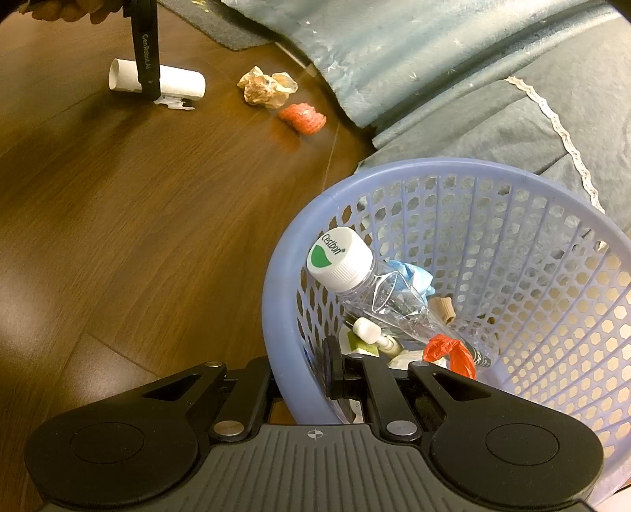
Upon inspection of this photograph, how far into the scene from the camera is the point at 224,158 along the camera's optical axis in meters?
0.265

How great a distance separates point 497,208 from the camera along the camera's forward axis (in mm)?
171

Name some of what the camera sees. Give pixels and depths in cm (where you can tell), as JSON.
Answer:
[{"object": "orange foam net", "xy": [303, 116]}, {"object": "lilac mesh basket", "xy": [284, 275]}, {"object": "crumpled beige paper", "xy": [266, 89], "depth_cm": 34.1}, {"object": "clear plastic bottle", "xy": [378, 291]}]

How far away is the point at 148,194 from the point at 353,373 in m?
0.189

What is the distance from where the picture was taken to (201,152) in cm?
24.6

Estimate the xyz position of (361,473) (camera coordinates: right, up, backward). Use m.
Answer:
(0.009, -0.037, -0.043)

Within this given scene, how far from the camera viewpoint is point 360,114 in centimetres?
62.7

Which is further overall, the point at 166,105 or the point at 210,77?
the point at 210,77

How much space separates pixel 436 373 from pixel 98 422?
90mm

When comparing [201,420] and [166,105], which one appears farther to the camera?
[166,105]

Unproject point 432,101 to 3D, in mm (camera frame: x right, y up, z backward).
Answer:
(263, 369, -533)

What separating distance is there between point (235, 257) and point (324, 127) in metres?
0.382

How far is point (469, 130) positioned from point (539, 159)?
0.434ft

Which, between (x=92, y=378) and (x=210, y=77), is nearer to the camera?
(x=92, y=378)

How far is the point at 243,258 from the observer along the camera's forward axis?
232 millimetres

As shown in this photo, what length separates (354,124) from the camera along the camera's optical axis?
0.663m

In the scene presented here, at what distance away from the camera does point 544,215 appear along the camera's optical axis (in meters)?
0.151

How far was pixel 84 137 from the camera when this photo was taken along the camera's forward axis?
157mm
